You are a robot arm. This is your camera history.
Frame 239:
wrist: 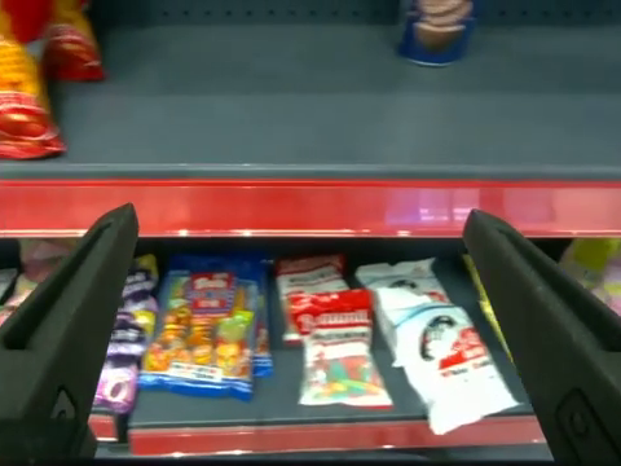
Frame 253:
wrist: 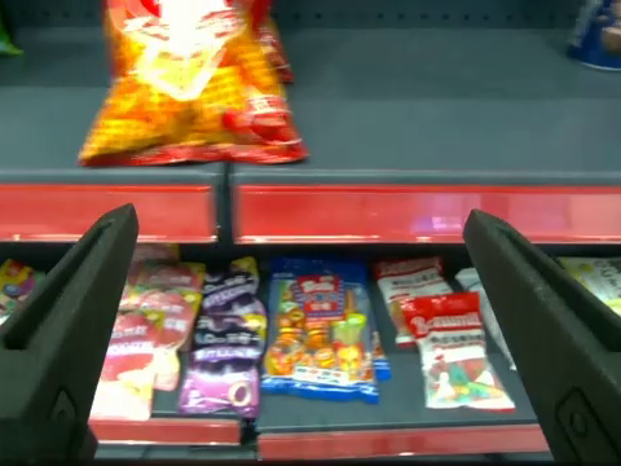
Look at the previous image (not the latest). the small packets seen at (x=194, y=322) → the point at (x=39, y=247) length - 313 millimeters
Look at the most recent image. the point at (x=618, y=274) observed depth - 774 millimeters
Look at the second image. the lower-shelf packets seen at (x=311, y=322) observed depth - 631 millimeters
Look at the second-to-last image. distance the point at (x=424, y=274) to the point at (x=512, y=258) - 655 millimeters
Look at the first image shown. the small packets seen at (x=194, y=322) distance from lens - 615 millimeters
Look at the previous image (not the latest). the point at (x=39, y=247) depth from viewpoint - 680 millimeters
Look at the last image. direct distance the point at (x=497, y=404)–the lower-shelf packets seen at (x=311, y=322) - 274 millimeters
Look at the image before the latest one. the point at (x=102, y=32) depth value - 453 millimeters
